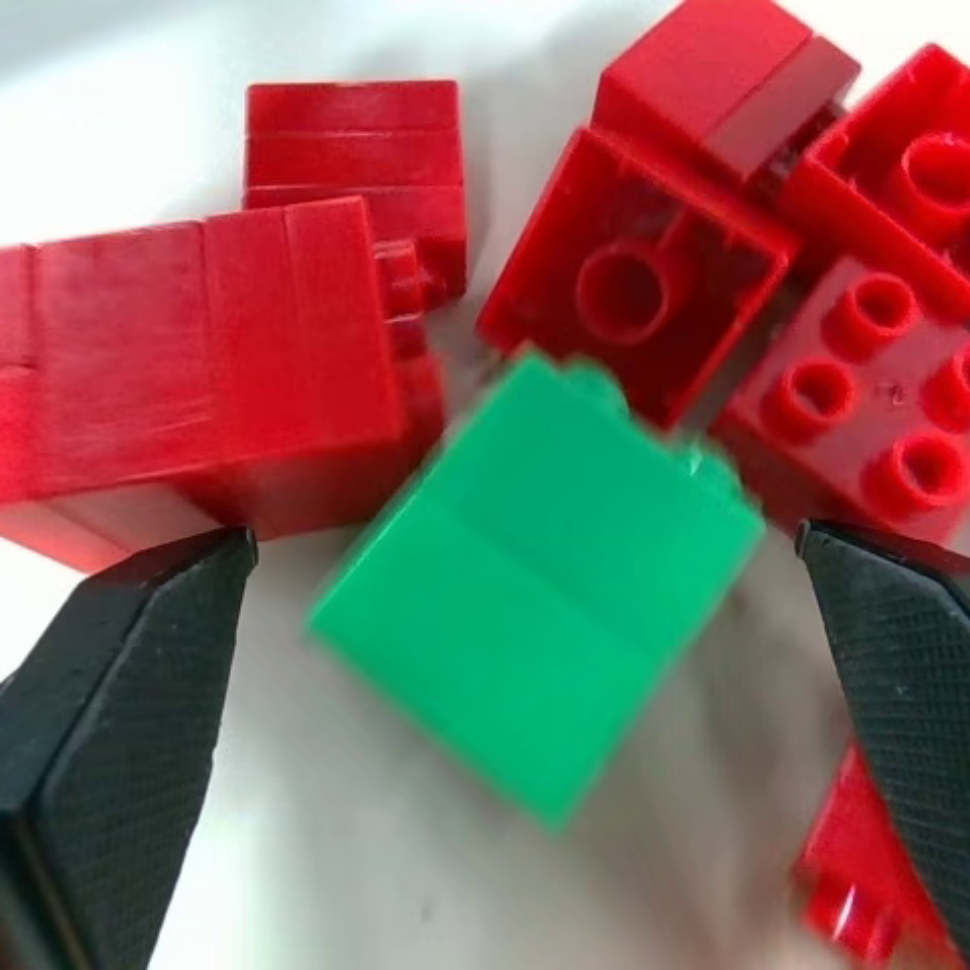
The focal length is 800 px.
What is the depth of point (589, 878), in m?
0.10
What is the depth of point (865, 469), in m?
0.10
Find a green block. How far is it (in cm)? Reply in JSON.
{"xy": [520, 601], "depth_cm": 8.5}
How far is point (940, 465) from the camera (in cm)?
9.6
